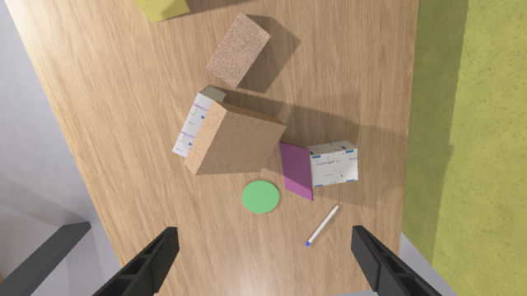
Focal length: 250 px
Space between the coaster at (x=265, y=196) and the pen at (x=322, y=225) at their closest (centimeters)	12.7
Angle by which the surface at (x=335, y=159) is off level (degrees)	0
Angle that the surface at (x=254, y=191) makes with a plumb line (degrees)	90
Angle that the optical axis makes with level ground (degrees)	69
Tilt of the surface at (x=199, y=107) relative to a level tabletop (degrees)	0
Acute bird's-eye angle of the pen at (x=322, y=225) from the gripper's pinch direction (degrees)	58
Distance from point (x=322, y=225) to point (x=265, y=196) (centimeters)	16.2
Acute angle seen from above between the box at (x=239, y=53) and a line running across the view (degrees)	54
